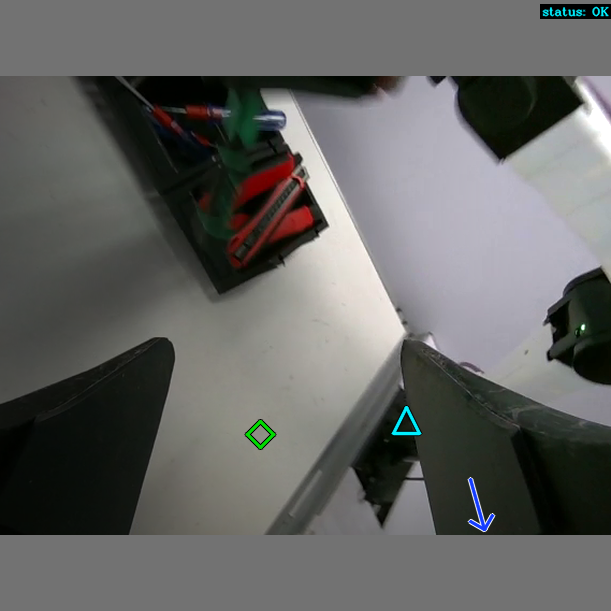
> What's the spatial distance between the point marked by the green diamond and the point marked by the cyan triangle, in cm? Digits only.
27.4
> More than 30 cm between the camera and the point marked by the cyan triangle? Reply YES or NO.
YES
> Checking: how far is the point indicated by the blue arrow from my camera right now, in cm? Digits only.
8.3
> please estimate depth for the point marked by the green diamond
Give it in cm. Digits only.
48.1
